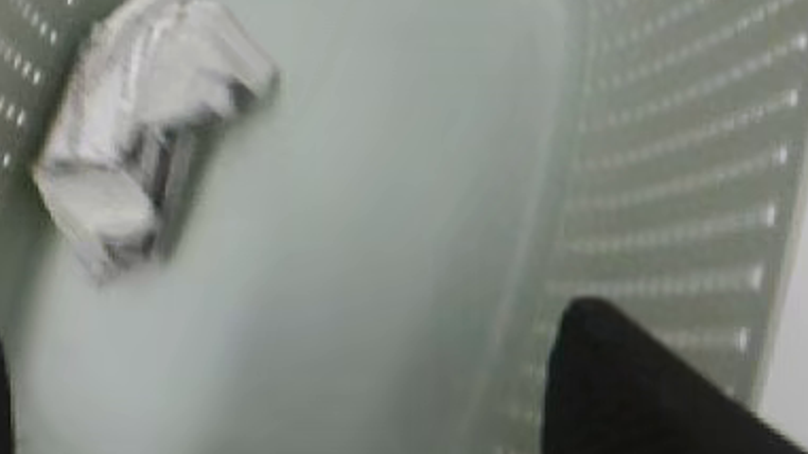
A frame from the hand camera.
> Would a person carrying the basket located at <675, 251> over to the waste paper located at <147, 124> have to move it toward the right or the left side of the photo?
Left
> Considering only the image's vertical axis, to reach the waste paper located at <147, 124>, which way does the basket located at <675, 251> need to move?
Up
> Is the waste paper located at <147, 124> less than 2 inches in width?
Yes
